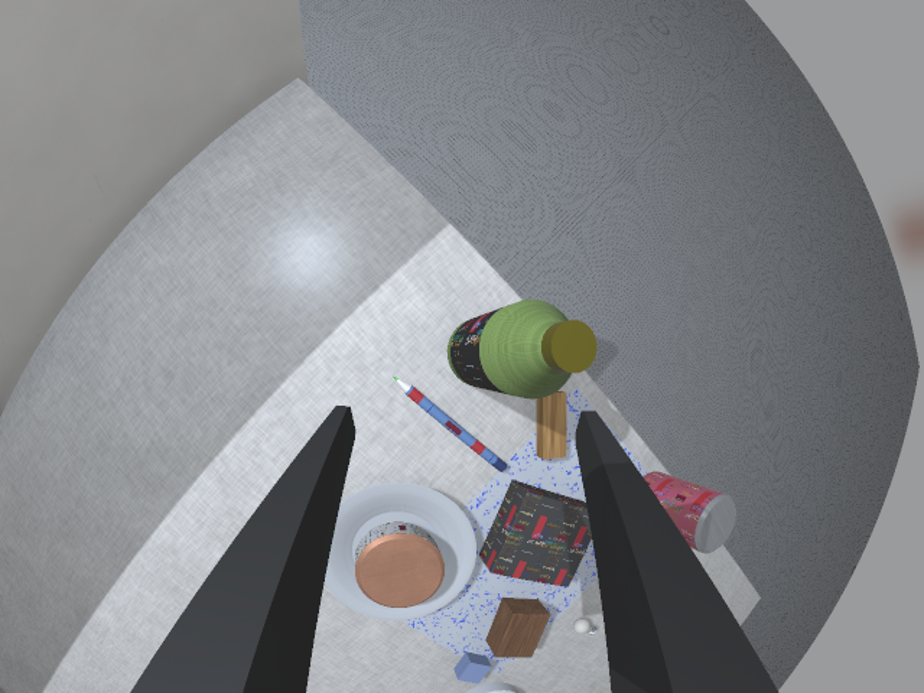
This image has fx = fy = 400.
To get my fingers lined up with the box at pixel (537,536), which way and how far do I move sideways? 7.1 centimeters right.
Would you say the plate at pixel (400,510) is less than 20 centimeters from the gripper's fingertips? no
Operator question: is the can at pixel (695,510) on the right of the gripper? yes
